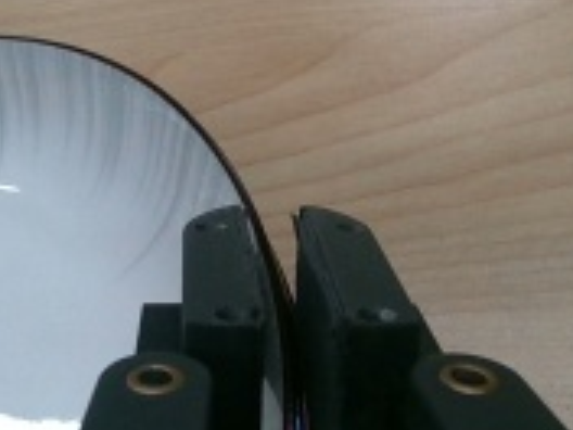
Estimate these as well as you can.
what's the real distance the surface at (473, 34) to the surface at (542, 333)
Round it. -> approx 8cm
what's the real distance the surface at (568, 47) to the surface at (473, 219)
Round it. -> approx 5cm
what's the real distance the surface at (441, 40) to the surface at (460, 216)
Round it. -> approx 5cm
The surface at (473, 34) and the surface at (542, 333): which is further from the camera? -> The more distant is the surface at (473, 34).
From where this photo was taken, how far away is the surface at (473, 219)? Round it. -> It's roughly 16cm from the lens.
